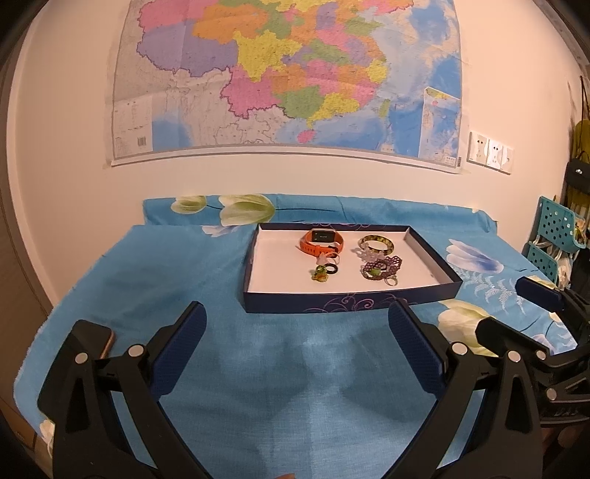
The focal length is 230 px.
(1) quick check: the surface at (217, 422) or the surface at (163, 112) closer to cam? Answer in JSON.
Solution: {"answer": "surface at (217, 422)"}
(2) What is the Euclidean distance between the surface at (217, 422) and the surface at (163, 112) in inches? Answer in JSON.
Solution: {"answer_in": 21.9}
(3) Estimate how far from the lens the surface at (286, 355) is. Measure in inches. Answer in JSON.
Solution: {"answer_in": 7.8}
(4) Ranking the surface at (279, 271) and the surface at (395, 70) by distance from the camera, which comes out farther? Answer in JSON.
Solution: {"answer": "surface at (395, 70)"}
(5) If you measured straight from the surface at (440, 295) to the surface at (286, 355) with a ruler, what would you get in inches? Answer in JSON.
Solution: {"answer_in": 8.6}
